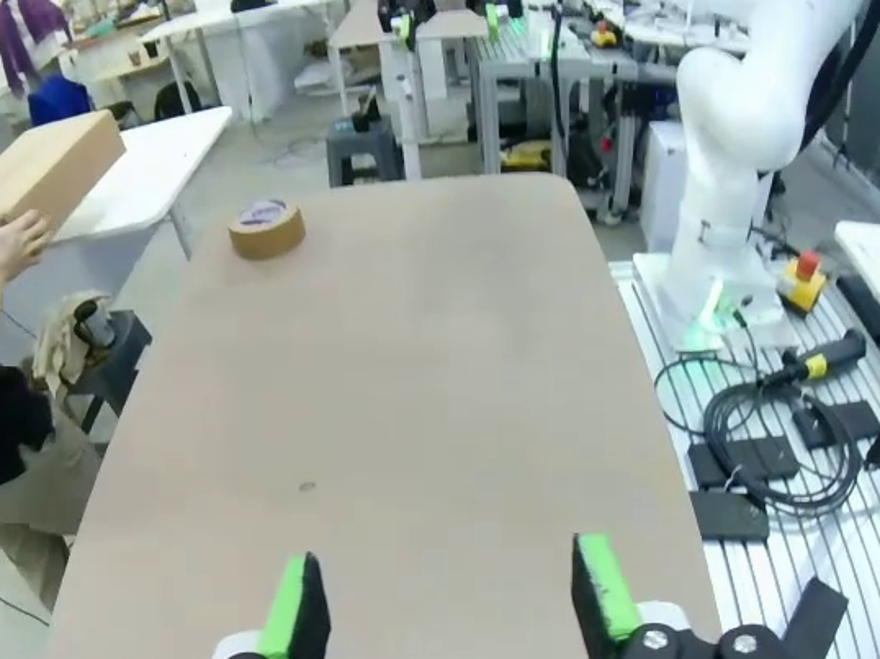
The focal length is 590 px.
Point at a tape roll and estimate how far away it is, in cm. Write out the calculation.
Location: (267, 229)
Opposite edges: (230, 238), (302, 220)
Span in pixels = sqrt((302 - 230)^2 + (238 - 220)^2) = 74 px
Actual span ≈ 10.6 cm
Distance = focal length * actual span / span in pixels = 590 * 10.6 / 74 = 84.5 cm
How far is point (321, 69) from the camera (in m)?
4.152
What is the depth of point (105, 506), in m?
0.562
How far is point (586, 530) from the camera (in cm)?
48.6
